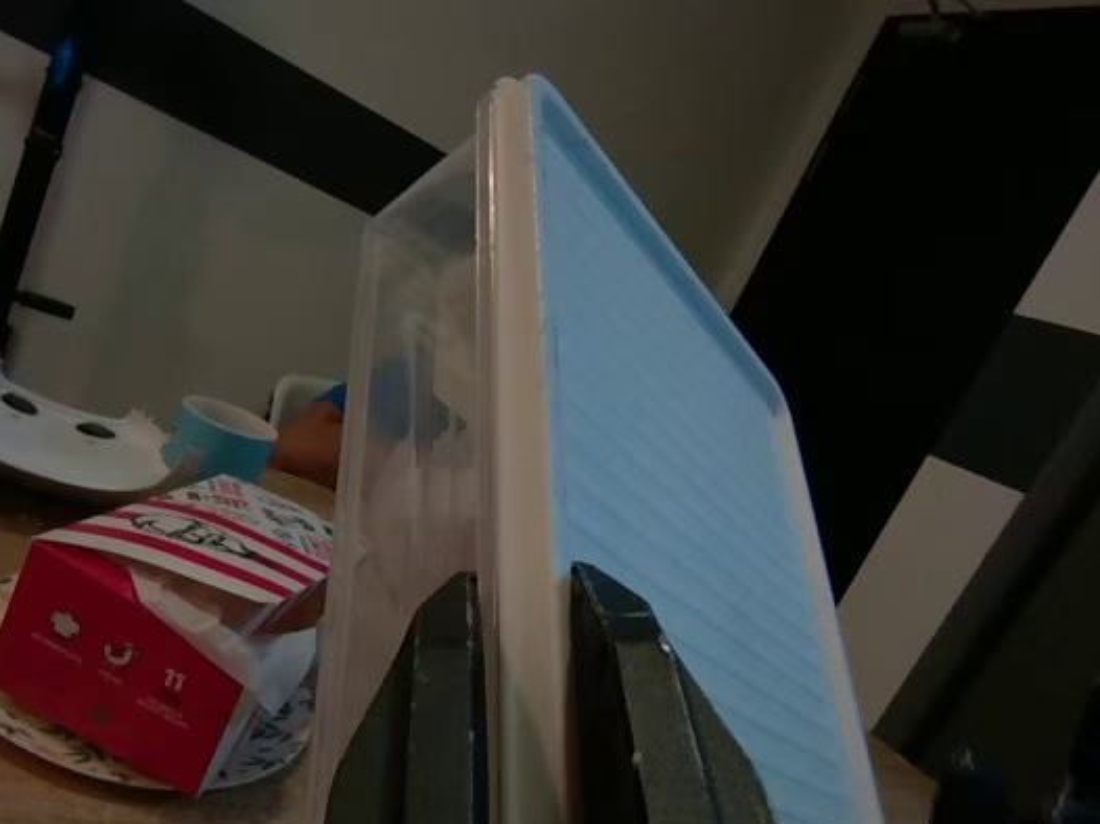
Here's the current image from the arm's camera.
Set the gripper width for the box at x=111, y=653: how wide is it? (in inches) Number only. Answer: 4.2
what is distance of the box at x=111, y=653 to the camera
(in inches) Number only. Answer: 14.6
